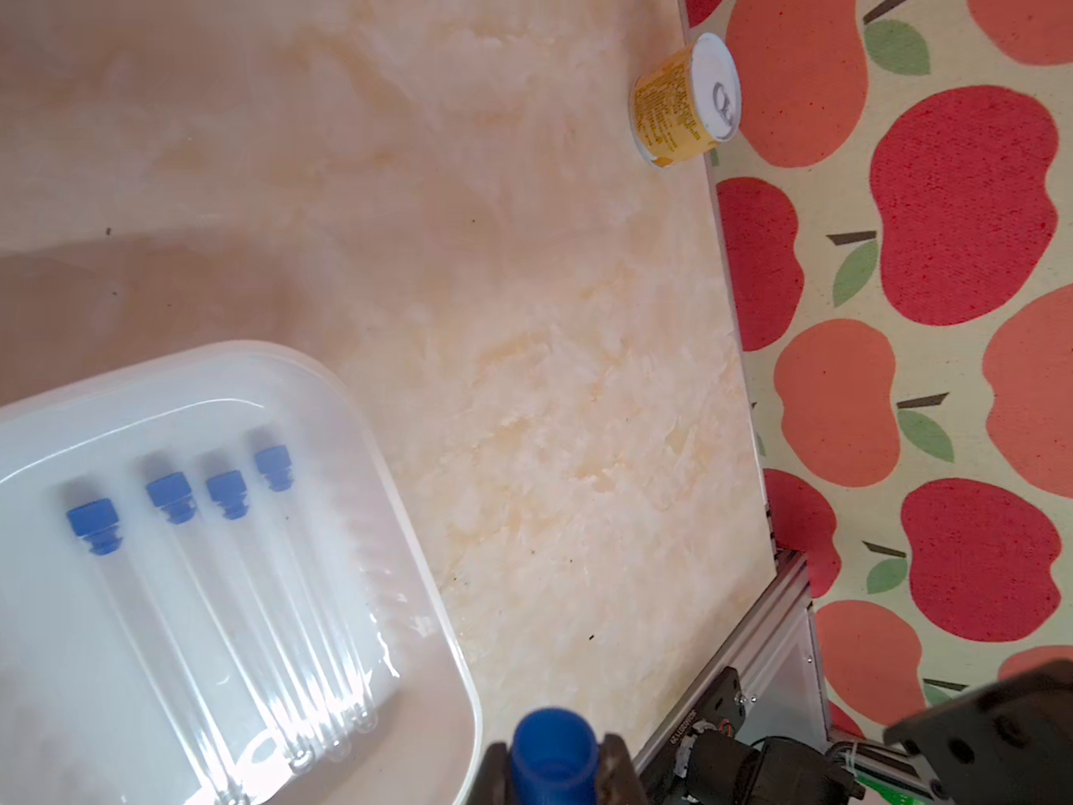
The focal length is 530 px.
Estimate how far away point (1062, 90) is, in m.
0.411
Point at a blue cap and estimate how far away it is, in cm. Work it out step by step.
Position in the image: (552, 738)
Edges: (514, 787), (595, 787)
Size in pixels = 595 - 514 = 81 px
Actual size ~ 1.3 cm
Depth = focal length * actual size / size in pixels = 530 * 1.3 / 81 = 8.5 cm
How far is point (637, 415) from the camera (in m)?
0.476
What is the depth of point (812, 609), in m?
0.738
